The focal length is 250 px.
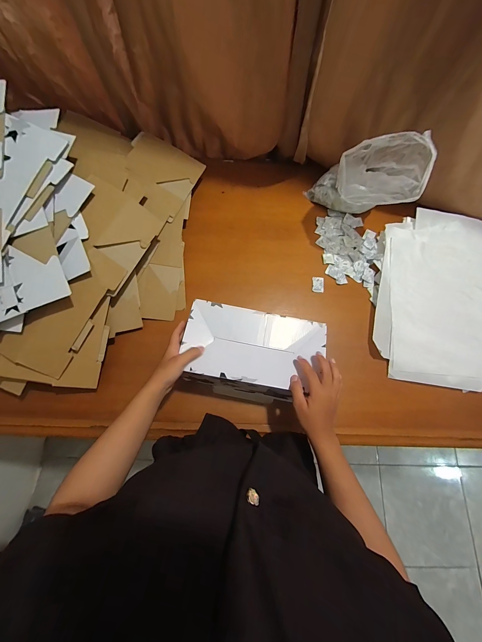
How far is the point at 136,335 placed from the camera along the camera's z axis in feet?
1.93

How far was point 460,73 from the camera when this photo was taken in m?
0.43

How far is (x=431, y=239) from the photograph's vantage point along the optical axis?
2.144 ft

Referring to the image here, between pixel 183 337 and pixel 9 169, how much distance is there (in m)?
0.45

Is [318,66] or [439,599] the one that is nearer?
[318,66]

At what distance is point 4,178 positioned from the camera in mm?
461

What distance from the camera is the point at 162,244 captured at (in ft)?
2.04

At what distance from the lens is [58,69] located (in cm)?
56.5

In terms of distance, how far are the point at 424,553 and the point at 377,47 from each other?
5.533 feet

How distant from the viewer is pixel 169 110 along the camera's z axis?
2.059 feet

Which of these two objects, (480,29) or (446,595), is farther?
(446,595)

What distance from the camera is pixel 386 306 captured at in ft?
1.97

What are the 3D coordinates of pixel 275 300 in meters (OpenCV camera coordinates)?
(0.088, -0.052, 0.637)

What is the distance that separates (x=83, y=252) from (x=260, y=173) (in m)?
0.55

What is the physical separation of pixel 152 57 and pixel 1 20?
0.28m

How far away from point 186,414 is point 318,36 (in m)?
0.74

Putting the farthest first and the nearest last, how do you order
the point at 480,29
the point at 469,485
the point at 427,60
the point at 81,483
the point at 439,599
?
the point at 469,485
the point at 439,599
the point at 427,60
the point at 480,29
the point at 81,483

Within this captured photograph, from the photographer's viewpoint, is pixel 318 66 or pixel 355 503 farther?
pixel 318 66

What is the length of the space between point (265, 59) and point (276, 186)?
283mm

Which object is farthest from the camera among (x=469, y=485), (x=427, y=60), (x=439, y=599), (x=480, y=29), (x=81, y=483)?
(x=469, y=485)

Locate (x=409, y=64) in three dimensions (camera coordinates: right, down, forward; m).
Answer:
(0.315, -0.480, 0.465)

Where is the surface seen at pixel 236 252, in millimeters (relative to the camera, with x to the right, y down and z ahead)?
(-13, -183, 662)

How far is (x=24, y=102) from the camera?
64.1 cm
